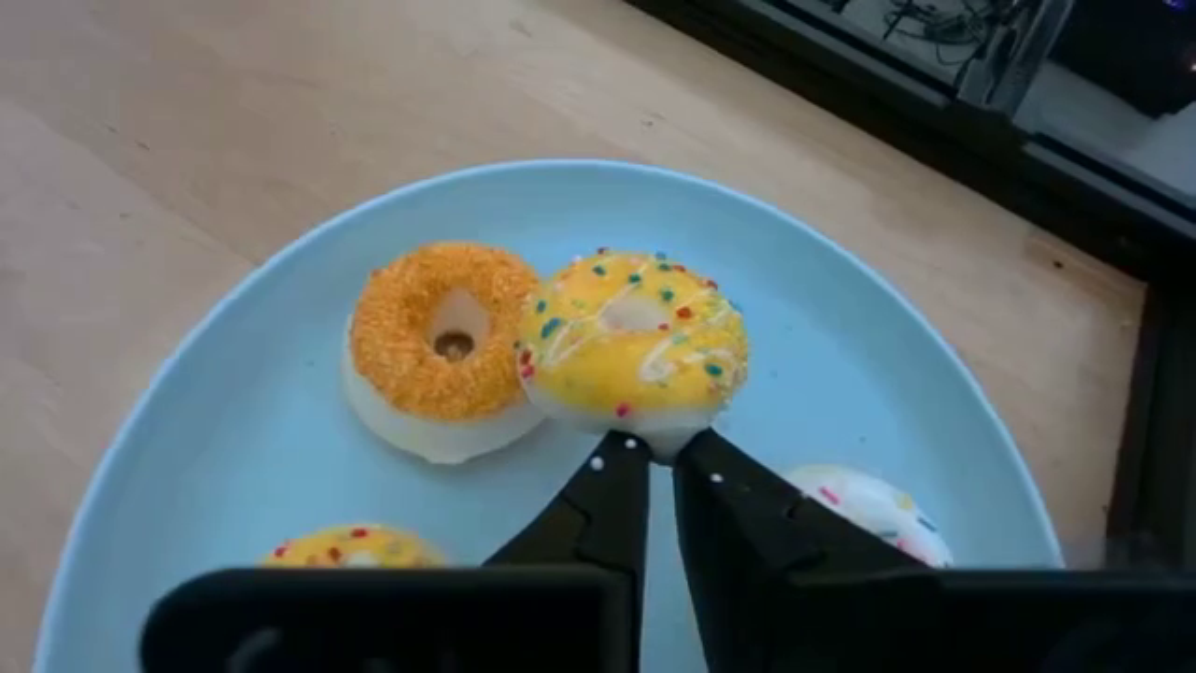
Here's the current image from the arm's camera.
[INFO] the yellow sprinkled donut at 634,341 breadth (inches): 1.6
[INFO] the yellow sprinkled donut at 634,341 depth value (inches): 3.9
